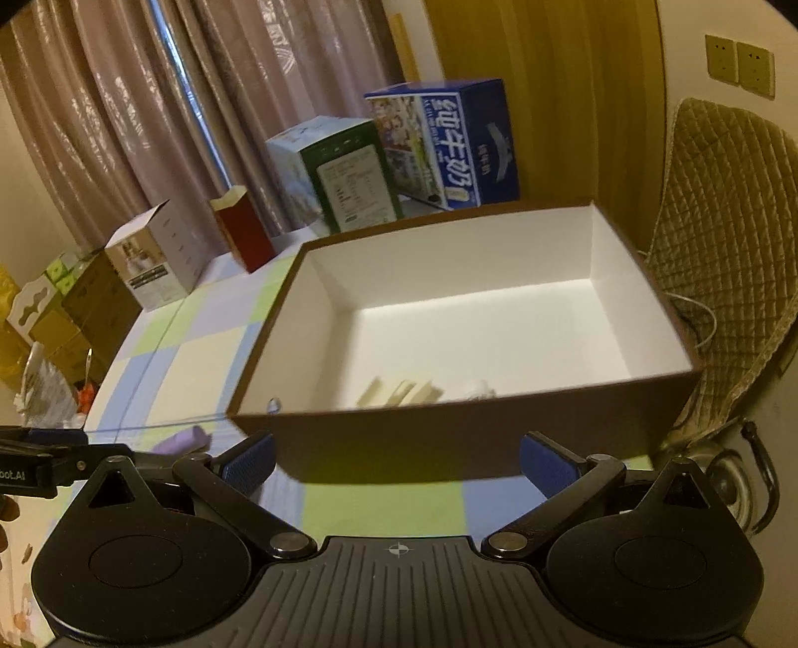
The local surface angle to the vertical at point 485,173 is 1 deg.
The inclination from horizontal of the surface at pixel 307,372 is 88 deg.
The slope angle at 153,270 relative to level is 90 deg.
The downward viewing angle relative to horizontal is 41 deg.
